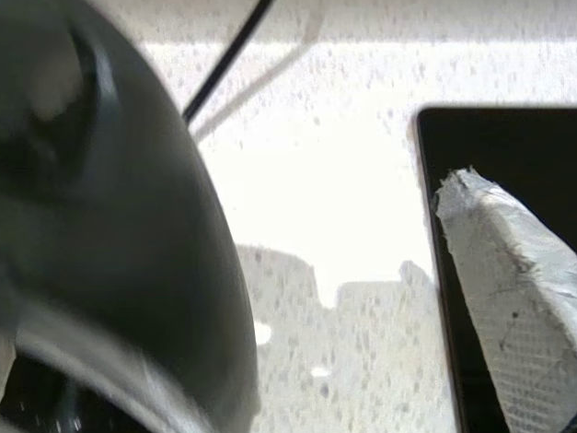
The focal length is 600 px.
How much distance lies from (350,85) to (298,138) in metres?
0.048

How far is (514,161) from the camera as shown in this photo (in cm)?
33.4

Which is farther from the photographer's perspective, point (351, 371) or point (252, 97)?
point (252, 97)

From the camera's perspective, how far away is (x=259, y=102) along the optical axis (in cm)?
34.5

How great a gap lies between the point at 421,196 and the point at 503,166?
0.152 feet

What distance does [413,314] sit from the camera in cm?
29.0

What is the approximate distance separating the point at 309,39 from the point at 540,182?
14.9 cm

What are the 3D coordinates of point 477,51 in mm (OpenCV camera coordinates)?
(107, -95, 371)

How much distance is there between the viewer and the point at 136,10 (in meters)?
0.360

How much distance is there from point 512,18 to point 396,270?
17.2 cm

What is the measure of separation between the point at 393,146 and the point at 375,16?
0.084m

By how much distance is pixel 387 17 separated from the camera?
0.365 meters

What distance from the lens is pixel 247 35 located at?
0.356 metres

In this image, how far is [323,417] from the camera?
0.861 feet

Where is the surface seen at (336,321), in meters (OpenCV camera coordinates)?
(0.021, 0.048, 0.285)

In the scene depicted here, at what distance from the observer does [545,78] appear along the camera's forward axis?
14.30 inches

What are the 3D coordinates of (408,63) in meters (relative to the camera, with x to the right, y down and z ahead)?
(0.067, -0.089, 0.366)

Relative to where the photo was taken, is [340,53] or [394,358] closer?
[394,358]

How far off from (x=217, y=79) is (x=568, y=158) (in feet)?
0.625

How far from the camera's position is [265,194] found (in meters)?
0.316

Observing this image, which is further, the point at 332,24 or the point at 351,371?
the point at 332,24
